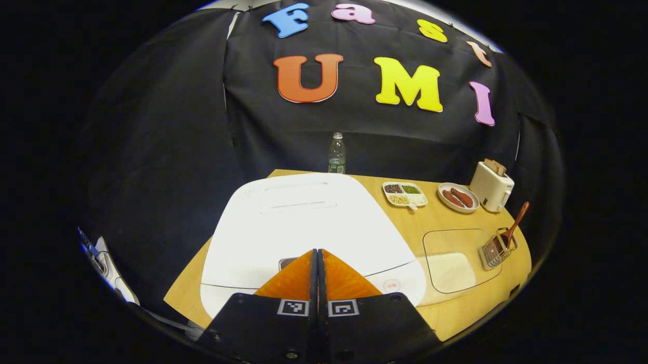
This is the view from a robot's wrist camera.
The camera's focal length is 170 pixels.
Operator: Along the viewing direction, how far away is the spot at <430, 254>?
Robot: Approximately 12.2 inches.
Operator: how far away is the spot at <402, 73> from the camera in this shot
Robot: Approximately 21.3 inches.
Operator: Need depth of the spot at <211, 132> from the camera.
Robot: Approximately 23.5 inches.
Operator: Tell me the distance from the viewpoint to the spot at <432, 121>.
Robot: Approximately 24.5 inches.
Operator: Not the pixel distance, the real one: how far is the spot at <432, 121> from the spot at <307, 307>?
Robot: Approximately 34.5 inches.
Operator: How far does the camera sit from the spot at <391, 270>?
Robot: Approximately 5.6 inches.
